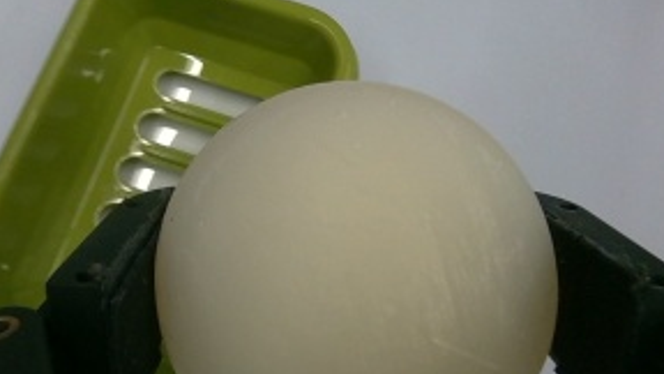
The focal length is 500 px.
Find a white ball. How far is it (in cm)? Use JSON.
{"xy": [358, 278], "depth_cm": 7.1}
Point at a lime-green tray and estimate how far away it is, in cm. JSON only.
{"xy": [183, 45], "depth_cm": 18.2}
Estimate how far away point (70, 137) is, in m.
0.164
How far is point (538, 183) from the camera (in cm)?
18.9
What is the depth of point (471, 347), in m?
0.071
